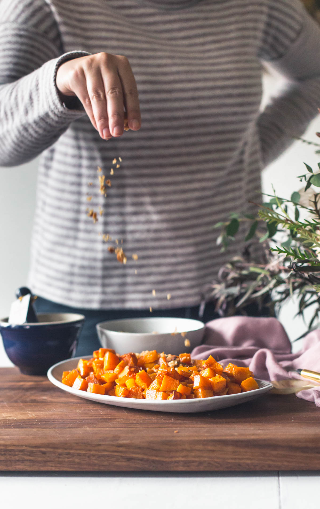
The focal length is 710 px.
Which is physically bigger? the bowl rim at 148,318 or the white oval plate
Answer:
the white oval plate
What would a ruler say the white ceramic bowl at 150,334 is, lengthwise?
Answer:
approximately 6.6 inches
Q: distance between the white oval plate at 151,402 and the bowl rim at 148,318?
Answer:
approximately 13.3 inches
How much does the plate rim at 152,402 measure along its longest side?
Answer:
approximately 11.2 inches
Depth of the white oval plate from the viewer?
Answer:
approximately 35.2 inches
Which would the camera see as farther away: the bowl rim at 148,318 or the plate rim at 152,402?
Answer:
the bowl rim
